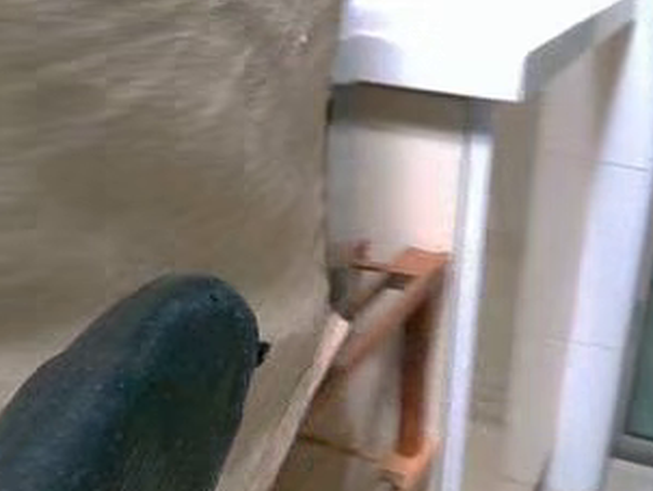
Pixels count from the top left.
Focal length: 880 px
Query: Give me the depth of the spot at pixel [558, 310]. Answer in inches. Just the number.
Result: 38.8
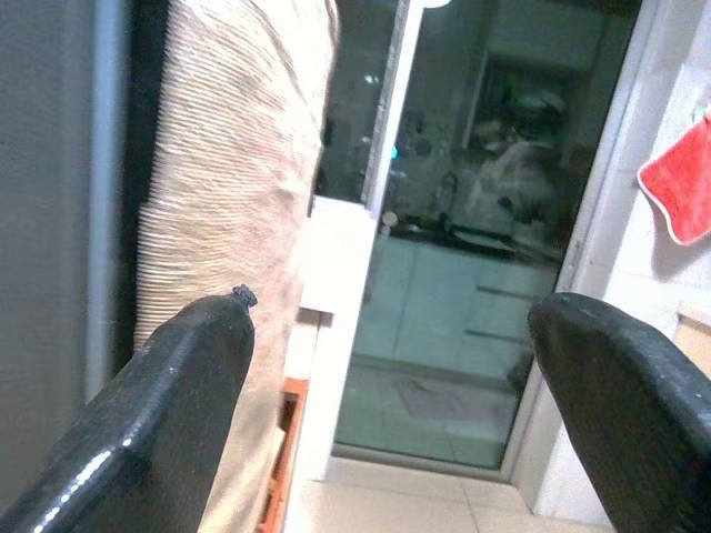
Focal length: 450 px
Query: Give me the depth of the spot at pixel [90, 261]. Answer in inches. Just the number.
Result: 5.8
